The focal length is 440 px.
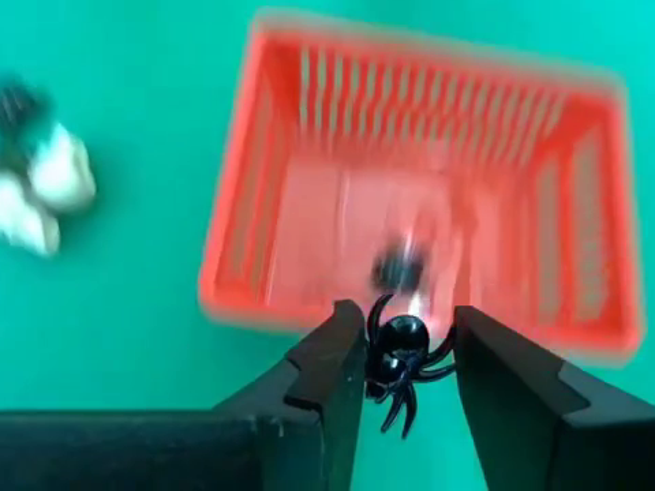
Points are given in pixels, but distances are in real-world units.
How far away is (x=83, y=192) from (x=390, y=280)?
137mm

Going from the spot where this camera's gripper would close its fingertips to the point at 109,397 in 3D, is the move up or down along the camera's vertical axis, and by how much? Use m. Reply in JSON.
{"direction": "down", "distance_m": 0.042}

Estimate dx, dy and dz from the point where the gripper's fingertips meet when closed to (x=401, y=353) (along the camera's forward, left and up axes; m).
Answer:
(-0.007, 0.004, -0.006)

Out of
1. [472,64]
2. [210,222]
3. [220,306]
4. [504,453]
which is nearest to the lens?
[504,453]

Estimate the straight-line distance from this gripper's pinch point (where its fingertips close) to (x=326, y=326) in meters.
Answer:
0.028

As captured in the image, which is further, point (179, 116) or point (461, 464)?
point (179, 116)

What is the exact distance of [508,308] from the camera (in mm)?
200

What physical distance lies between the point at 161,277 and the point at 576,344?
168 mm

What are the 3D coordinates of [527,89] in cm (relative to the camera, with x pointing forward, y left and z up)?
(18.0, -8.5, 6.6)

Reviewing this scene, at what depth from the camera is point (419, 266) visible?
0.667 ft

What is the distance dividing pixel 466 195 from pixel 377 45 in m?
0.084

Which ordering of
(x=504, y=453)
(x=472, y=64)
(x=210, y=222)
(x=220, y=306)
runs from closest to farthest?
1. (x=504, y=453)
2. (x=220, y=306)
3. (x=472, y=64)
4. (x=210, y=222)

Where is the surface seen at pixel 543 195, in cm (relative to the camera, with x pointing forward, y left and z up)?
(20.9, -10.7, 2.5)

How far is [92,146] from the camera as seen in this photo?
0.215 m

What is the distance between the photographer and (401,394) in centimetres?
10.3

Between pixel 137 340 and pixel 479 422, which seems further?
pixel 137 340

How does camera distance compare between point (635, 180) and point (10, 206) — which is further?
point (635, 180)

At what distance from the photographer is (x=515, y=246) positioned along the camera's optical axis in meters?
0.209

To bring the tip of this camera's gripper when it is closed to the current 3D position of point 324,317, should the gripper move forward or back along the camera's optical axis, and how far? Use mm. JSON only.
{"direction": "forward", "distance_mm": 38}

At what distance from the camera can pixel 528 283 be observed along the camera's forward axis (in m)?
0.203

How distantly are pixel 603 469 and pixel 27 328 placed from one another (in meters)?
0.210

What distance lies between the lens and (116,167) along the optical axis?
213 mm

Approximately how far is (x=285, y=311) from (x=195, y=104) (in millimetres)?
131

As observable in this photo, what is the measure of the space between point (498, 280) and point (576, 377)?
0.481 ft

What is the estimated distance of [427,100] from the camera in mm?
194

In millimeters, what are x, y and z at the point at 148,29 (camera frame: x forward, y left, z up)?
(235, 91, 111)

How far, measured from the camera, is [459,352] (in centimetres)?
9.2
